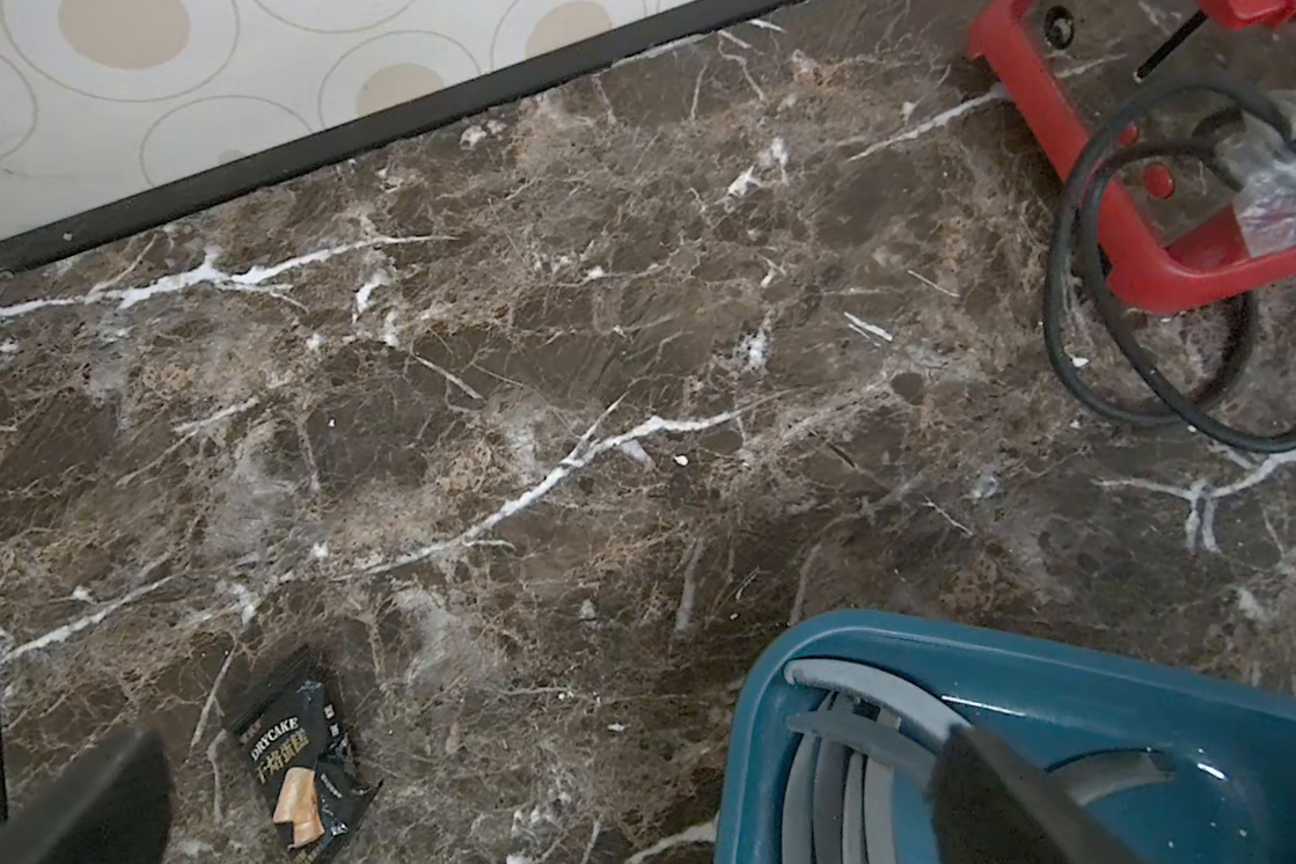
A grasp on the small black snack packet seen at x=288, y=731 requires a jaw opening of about 4.2 cm.
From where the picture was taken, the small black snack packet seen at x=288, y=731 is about 35.0 cm away.
